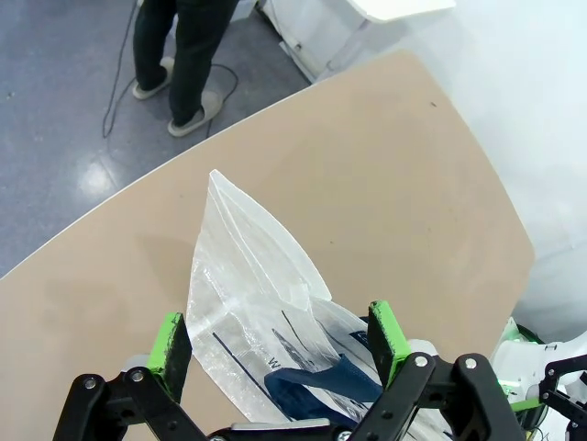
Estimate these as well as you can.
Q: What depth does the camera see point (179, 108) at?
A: 1159 mm
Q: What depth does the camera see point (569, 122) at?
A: 840 mm
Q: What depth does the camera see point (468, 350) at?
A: 500 mm
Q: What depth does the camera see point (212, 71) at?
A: 1443 mm
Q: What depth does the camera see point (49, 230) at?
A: 1027 mm
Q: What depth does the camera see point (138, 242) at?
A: 351 mm
